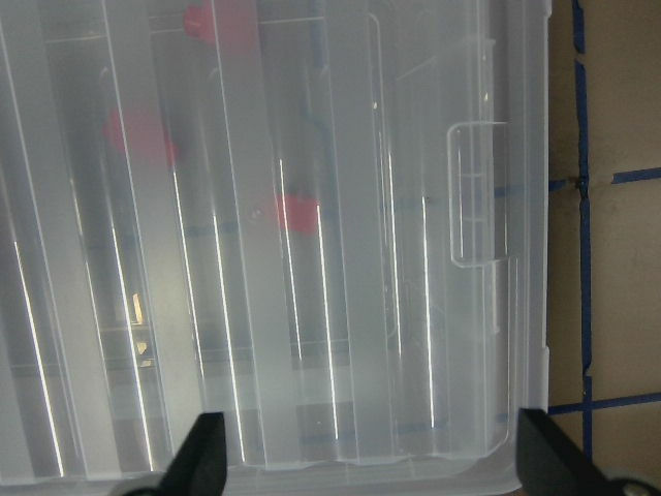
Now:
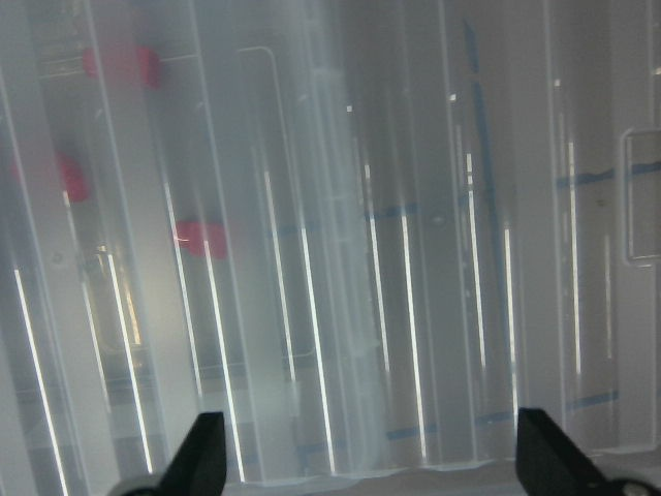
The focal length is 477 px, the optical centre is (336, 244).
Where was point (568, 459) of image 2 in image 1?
on the gripper
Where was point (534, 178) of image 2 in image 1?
out of view
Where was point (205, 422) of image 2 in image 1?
on the gripper
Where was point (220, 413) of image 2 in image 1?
on the gripper
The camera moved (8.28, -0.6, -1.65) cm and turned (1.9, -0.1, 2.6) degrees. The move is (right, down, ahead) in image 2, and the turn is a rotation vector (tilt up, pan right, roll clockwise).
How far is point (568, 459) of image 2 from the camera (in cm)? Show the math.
Same point in image 1: it moves with the camera, so can't triangulate
Estimated depth ≈ 11.5 cm
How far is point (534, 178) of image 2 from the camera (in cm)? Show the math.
Same point in image 1: out of view, so can't triangulate
Estimated depth ≈ 30.3 cm
